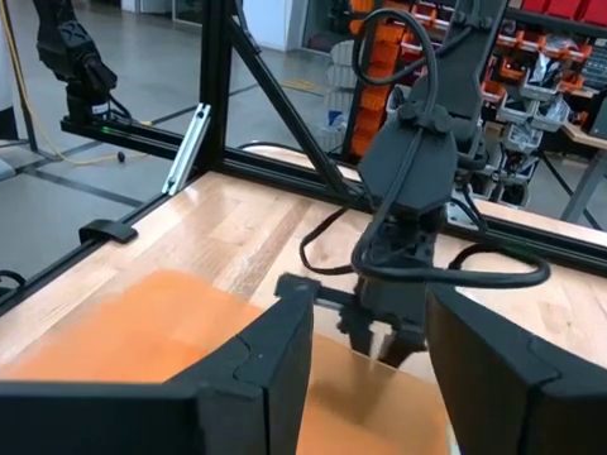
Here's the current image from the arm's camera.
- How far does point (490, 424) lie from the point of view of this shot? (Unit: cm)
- ~6.9cm
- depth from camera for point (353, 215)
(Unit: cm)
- ~62.5cm
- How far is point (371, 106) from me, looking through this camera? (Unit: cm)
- ~243.0cm
